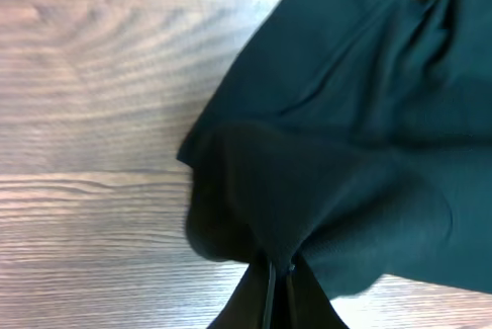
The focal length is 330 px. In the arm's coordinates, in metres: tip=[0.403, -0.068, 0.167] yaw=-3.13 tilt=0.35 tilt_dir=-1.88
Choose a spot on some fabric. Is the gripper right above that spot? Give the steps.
Fabric: at (392, 151)
Where the gripper would land: (256, 163)
Gap right in the image: about 0.109 m
Gap up in the image: about 0.010 m
Image right, in the arm's axes = (cos(yaw), sin(yaw)) = (cos(-3.13), sin(-3.13)) = (-1.000, -0.012)
Image up, in the arm's axes = (-sin(yaw), cos(yaw)) = (0.012, -1.000)
Move = gap right * image right + gap up * image up = 0.109 * (-1.000, -0.012) + 0.010 * (0.012, -1.000) = (-0.109, -0.011) m
Target = tip + move = (0.403, -0.068) + (-0.109, -0.011) = (0.294, -0.079) m
Length of the move = sqrt((-0.109)^2 + (-0.011)^2) = 0.110 m
Lined up (within 0.02 m)? 0.110 >= 0.02, so no
